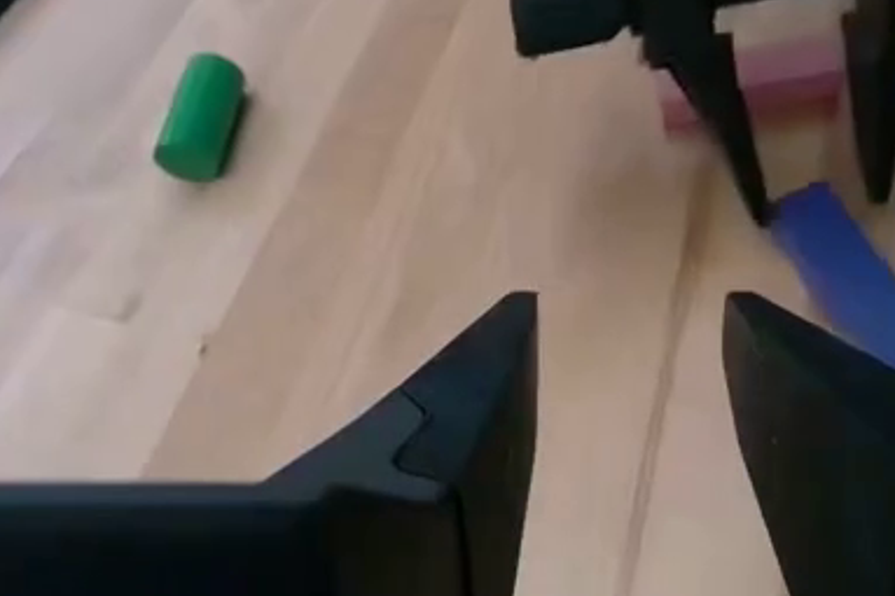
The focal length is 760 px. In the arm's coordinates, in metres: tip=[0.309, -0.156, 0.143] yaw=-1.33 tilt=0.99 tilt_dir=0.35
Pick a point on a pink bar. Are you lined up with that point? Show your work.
Pink bar: at (786, 75)
Going straight down, the gripper lands at: (668, 556)
Gap right in the picture ≈ 0.065 m
Gap up in the picture ≈ 0.179 m
Picture right, in the arm's axes = (cos(yaw), sin(yaw)) = (cos(-1.33), sin(-1.33)) = (0.238, -0.971)
Picture up, in the arm's axes = (-sin(yaw), cos(yaw)) = (0.971, 0.238)
Move = gap right × picture right + gap up × picture up = 0.065 × (0.238, -0.971) + 0.179 × (0.971, 0.238) = (0.189, -0.021) m
Goal = tip + move = (0.309, -0.156) + (0.189, -0.021) = (0.498, -0.177) m
Length of the move = √(0.189² + (-0.021)²) = 0.190 m
Lined up (within 0.02 m)? 0.190 ≥ 0.02, so no
